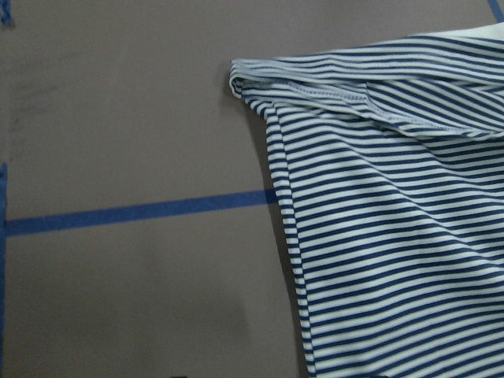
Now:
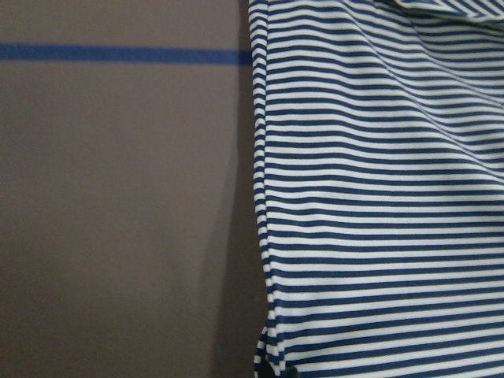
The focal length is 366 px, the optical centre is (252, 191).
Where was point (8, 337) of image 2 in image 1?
out of view
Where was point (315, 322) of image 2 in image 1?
out of view
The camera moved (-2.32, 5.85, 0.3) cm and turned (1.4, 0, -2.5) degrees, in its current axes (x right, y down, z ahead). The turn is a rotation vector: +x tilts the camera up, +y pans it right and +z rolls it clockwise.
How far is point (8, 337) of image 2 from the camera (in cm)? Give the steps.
Match in image 1: out of view, so can't triangulate
Depth ≈ 17.8 cm
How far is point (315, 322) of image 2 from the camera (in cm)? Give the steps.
Match in image 1: out of view, so can't triangulate
Depth ≈ 19.5 cm
